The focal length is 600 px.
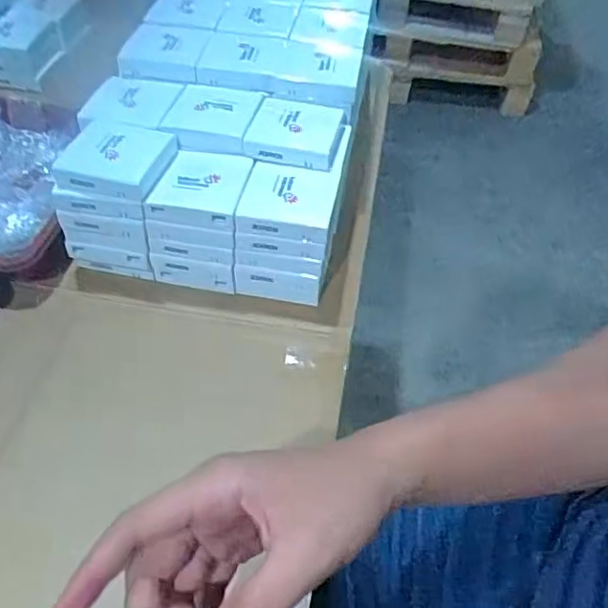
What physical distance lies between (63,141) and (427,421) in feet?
1.852

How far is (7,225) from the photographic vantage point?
1.954 feet

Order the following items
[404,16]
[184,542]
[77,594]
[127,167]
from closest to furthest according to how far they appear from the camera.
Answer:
[77,594] → [184,542] → [127,167] → [404,16]

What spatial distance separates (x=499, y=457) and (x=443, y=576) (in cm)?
12.0

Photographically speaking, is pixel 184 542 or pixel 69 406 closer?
pixel 184 542

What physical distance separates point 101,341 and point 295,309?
0.194m

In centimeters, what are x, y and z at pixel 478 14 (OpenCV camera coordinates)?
(53.1, -88.0, 181.1)

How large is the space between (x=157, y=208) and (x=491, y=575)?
1.292 feet

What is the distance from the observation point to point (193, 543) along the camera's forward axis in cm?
29.3

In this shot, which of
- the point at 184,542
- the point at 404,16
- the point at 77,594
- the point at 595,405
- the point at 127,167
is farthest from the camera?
the point at 404,16

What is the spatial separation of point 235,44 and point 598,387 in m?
0.503

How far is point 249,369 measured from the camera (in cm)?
57.3

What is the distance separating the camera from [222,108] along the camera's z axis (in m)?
0.597

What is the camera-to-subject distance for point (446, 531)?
414 millimetres

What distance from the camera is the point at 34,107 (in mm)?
696

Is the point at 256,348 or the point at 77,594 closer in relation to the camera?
the point at 77,594

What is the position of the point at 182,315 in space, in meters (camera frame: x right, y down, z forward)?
(-0.121, 0.012, 0.589)

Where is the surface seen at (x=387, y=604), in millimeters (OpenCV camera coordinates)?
(60, 216, 428)

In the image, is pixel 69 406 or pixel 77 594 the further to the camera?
pixel 69 406

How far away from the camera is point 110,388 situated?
58.1 cm

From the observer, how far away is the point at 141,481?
1.856 feet

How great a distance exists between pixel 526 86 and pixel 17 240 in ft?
6.938

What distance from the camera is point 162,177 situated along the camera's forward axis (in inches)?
21.61
